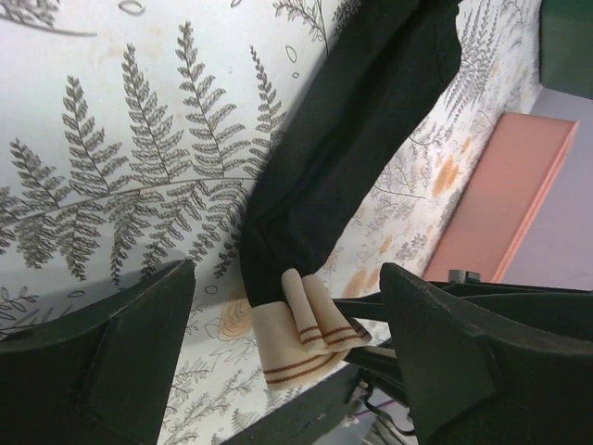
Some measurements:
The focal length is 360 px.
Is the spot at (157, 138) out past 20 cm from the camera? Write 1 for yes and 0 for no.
0

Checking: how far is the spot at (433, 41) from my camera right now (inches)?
The depth is 7.4 in.

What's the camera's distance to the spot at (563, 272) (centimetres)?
Approximately 66.4 cm.

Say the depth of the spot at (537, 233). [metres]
0.688 m or so.

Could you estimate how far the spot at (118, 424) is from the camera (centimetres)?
Around 8.7 cm.

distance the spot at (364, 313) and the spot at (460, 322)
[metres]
They're about 0.096 m apart.

